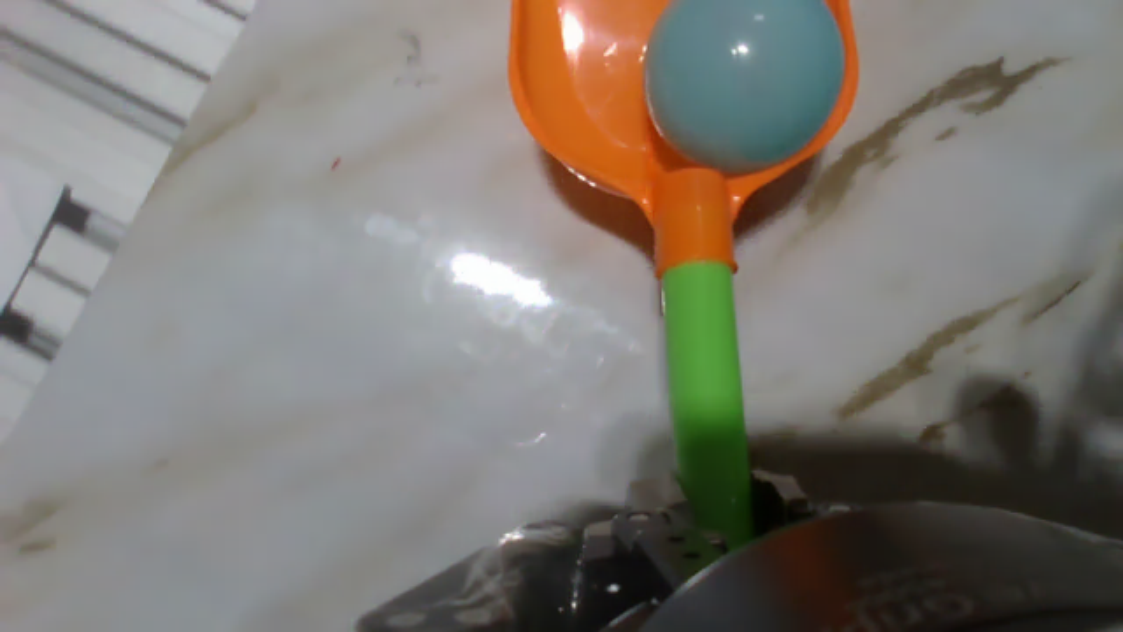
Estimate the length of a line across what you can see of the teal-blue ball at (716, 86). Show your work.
Actual size ≈ 5.0 cm
Edges: (646, 86), (841, 86)
Size in pixels = 841 − 646 = 195 px
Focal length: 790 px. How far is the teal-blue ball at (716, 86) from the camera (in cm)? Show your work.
Distance from the camera = focal length × actual size ÷ size in pixels = 790 × 5.0 ÷ 195 = 20.3 cm
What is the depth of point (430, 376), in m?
0.283
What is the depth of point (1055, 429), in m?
0.284
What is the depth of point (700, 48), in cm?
19.7
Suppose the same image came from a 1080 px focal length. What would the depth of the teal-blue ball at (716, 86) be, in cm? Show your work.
Distance from the camera = focal length × actual size ÷ size in pixels = 1080 × 5.0 ÷ 195 = 27.7 cm
